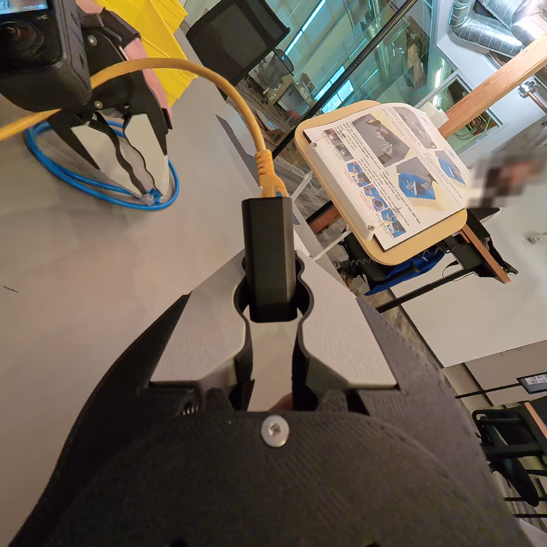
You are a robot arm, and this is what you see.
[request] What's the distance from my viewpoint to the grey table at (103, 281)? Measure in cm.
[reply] 21.4 cm.
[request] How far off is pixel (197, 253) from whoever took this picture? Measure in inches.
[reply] 12.6 in.
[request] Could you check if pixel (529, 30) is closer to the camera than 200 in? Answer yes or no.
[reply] Yes.
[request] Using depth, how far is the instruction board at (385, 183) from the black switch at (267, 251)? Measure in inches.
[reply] 17.6 in.
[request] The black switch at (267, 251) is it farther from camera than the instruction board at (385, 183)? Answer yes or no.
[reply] No.
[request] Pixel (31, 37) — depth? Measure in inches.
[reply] 4.5 in.
